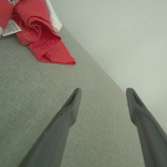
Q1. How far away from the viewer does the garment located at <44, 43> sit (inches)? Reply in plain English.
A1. Measured from the camera, the garment located at <44, 43> is 7.7 inches away.

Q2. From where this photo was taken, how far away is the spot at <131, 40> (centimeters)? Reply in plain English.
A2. From the lens, the spot at <131, 40> is about 48.6 centimeters away.

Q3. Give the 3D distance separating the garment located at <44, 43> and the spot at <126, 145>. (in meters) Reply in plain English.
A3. Taking depth into account, the garment located at <44, 43> and the spot at <126, 145> are 0.264 meters apart.

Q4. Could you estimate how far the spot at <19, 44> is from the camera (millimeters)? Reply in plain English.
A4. The distance from the camera to the spot at <19, 44> is 180 millimeters.

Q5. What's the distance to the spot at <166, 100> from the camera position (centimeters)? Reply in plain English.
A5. The estimated depth of the spot at <166, 100> from the camera is 62.9 centimeters.

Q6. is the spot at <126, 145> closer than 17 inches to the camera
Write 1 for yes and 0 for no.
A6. 1

